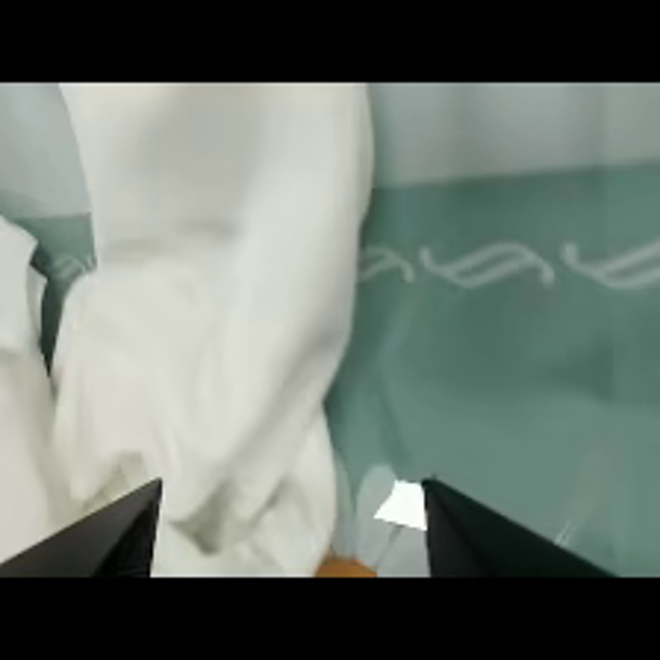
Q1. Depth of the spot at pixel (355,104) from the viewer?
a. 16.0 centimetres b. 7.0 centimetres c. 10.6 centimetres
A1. a

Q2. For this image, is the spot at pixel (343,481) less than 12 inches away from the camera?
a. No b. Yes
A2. b

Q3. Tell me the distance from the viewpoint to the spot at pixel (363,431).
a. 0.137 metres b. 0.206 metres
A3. b

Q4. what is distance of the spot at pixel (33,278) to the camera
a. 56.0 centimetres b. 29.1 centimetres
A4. b

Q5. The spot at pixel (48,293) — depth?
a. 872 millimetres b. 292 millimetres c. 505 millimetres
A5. b

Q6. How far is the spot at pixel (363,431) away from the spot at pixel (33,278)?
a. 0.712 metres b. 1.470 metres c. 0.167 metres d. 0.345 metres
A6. c

